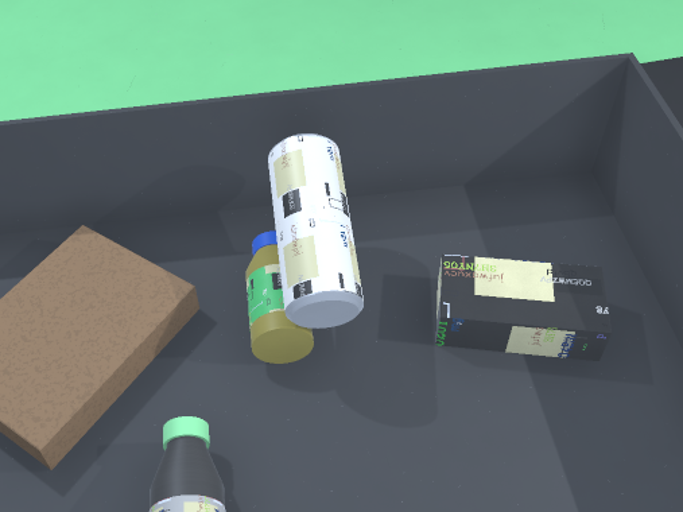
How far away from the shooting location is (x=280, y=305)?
559 millimetres

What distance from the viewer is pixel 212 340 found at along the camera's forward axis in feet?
1.943

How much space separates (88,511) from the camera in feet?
1.655

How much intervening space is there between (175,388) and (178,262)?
11.9 cm

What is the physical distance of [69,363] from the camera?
21.35 inches

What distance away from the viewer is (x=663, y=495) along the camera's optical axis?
52.2cm

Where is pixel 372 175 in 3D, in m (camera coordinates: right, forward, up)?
(0.025, 0.674, 0.067)

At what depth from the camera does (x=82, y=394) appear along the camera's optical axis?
527 millimetres

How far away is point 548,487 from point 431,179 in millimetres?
272

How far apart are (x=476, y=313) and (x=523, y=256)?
0.336 ft

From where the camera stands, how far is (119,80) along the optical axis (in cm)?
80.4

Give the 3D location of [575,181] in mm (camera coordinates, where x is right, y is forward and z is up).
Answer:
(196, 702, 63)

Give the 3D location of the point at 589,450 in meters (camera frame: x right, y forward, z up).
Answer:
(0.159, 0.541, -0.126)

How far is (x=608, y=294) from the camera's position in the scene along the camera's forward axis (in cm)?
62.4

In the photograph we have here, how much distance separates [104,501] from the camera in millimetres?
509
